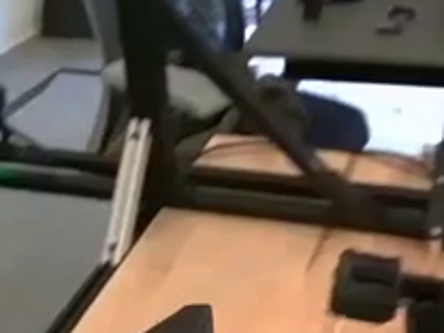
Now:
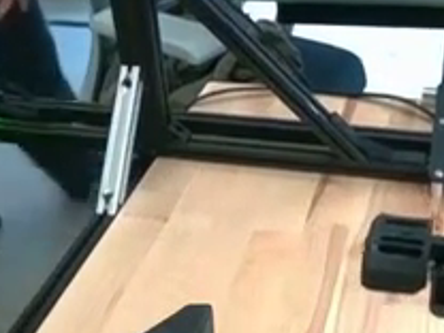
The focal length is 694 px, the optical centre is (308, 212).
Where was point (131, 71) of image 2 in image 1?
[140, 124]
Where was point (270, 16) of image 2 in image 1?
[276, 71]
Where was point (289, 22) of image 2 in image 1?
[295, 78]
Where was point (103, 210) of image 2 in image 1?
[107, 259]
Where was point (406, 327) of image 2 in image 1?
out of view
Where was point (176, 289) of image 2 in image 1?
out of view
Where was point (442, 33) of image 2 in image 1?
out of view
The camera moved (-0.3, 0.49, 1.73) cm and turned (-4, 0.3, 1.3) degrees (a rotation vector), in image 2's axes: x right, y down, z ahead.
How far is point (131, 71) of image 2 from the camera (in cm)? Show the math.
In image 1: (140, 124)
Lens distortion: small
Without the rotation = (140, 124) rotated by (4, -0.3, -1.3) degrees = (132, 78)
Disparity in y = 78 - 71 = 7 px, too small to triangulate
Depth ~ 70.3 cm
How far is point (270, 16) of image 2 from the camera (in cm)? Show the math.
In image 1: (276, 71)
Lens distortion: small
Without the rotation = (276, 71) rotated by (4, -0.3, -1.3) degrees = (268, 21)
Disparity in y = 21 - 16 = 5 px, too small to triangulate
Depth ~ 106.5 cm
